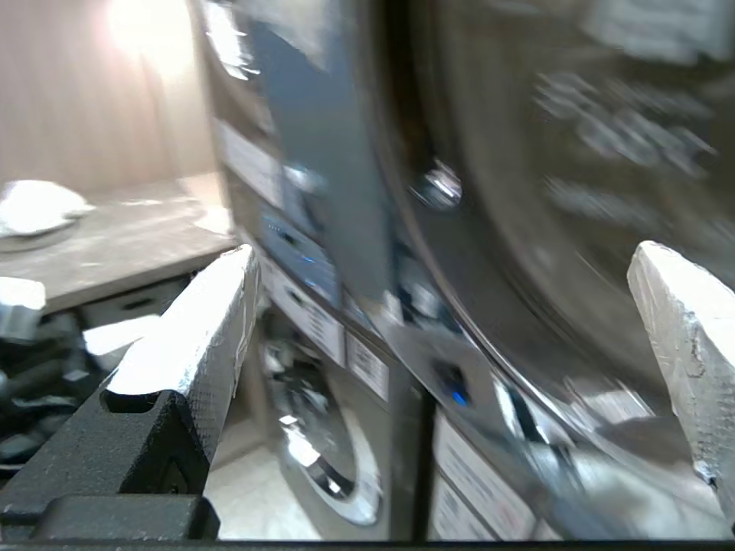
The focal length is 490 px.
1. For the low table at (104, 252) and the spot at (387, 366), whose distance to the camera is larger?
low table at (104, 252)
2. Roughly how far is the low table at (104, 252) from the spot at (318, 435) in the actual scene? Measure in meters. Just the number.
0.73
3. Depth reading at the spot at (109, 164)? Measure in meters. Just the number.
1.59
